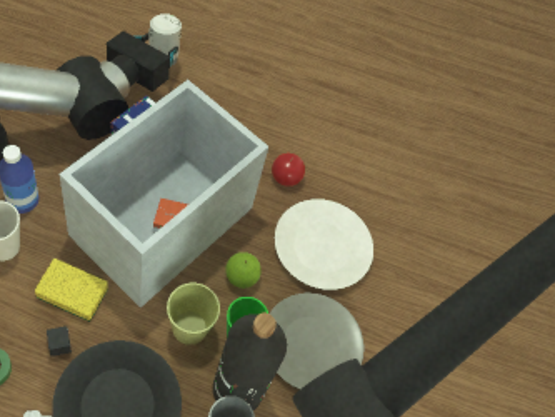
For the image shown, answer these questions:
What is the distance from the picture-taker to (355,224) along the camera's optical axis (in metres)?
1.48

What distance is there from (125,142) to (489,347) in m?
0.76

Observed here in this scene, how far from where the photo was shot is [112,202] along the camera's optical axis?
1.41 meters

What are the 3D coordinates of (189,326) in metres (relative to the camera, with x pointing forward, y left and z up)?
(1.336, 0.158, -0.209)

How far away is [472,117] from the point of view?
168.9 centimetres

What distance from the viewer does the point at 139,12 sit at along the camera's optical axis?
1.69 meters

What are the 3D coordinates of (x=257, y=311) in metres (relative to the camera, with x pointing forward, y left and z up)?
(1.292, 0.035, -0.174)

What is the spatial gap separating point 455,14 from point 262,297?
916mm

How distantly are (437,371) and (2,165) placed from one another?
2.920 feet

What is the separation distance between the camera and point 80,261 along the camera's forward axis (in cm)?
136.4

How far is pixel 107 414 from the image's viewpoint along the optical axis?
4.062 feet

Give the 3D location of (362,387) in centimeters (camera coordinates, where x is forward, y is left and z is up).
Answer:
(65.1, -7.0, -15.0)

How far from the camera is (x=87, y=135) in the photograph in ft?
4.51

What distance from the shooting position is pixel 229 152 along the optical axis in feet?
4.51

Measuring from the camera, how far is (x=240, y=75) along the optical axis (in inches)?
64.67
